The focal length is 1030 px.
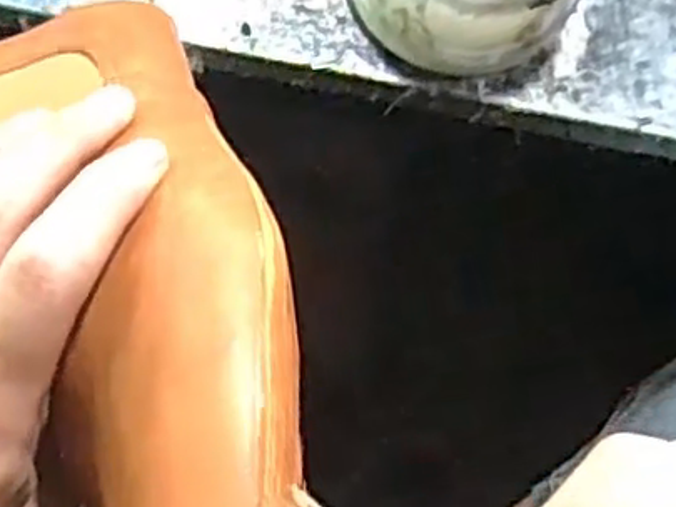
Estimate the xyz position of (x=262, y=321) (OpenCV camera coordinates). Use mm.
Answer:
(-17, 15, 234)

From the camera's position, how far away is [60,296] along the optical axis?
0.795 feet

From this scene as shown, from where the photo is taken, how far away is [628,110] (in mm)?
476

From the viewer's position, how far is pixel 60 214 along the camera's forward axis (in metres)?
0.249

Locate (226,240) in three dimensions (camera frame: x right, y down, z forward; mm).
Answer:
(-28, -3, 250)

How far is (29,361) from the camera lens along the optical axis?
0.246m

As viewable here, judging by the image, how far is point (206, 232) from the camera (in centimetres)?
25.1

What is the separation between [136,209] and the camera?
0.260 metres

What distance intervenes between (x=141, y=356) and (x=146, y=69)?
0.118 m

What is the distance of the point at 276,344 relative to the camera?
23.2cm

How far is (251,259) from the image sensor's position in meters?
0.246

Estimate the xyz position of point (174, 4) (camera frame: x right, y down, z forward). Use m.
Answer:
(-0.073, -0.112, 0.451)

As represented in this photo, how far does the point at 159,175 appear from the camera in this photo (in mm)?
267
